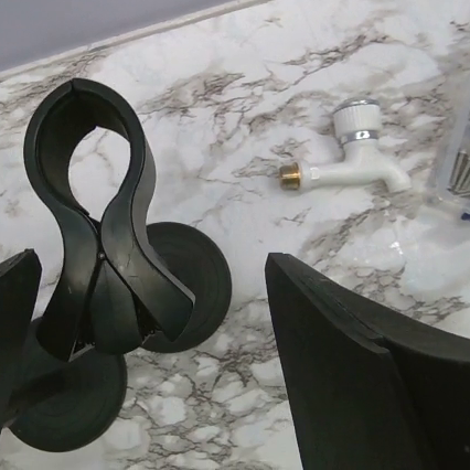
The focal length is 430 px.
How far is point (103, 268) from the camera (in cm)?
14.7
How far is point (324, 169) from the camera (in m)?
0.364
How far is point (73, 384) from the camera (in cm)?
34.5
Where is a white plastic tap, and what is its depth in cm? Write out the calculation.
Pixel: (365, 166)
Edge pixels: (345, 184), (347, 100)
Size in the image = √((347 − 345)² + (184 − 100)²) = 84 px
True size ≈ 7.1 cm
Distance = focal length × true size ÷ size in the image = 430 × 7.1 ÷ 84 = 36.3 cm
